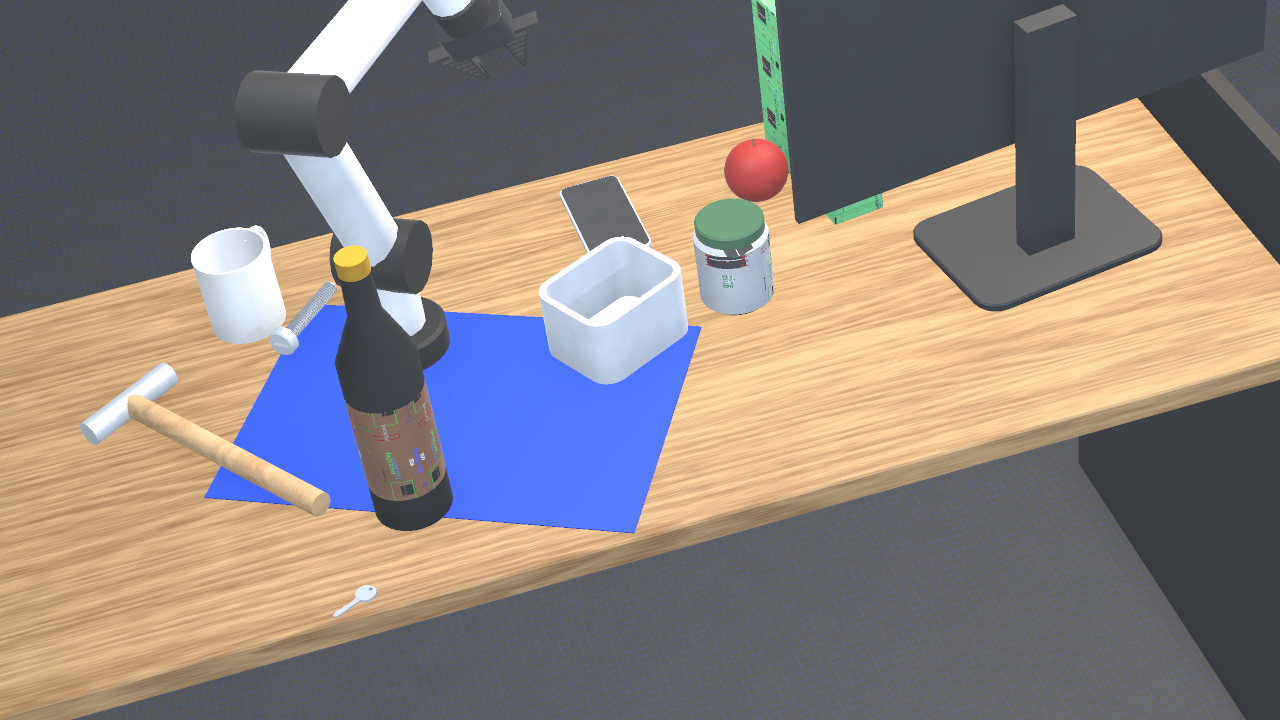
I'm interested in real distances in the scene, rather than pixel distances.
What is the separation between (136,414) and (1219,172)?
115.3 centimetres

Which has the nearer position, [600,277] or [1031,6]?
[1031,6]

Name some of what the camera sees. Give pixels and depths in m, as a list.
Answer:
- jar (733, 256): 2.224 m
- bin (605, 296): 2.302 m

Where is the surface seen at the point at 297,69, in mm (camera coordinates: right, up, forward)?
(-314, 266, 2022)

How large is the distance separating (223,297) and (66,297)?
55.70 inches

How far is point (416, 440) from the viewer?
6.655 feet

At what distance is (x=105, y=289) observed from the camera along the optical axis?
3628mm

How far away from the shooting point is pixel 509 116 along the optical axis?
3.877 m

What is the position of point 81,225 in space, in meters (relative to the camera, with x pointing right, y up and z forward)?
(-0.956, 0.230, 3.778)

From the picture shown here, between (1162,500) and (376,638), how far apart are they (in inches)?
41.06

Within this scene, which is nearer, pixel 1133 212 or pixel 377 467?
pixel 377 467

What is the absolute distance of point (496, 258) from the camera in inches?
94.68

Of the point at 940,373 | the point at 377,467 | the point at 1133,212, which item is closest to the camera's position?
the point at 377,467

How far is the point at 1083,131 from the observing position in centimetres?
245.4

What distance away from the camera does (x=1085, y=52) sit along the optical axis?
7.187 feet

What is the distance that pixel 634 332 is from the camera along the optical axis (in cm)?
220.4

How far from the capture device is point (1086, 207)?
2.332 meters

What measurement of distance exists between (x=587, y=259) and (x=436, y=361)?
0.618 feet
